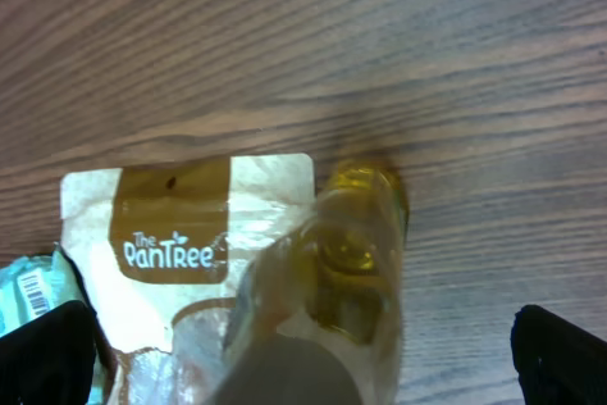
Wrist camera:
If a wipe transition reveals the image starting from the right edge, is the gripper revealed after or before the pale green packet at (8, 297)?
before

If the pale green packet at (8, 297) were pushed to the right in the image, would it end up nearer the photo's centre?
yes

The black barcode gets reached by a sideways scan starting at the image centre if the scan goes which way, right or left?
left

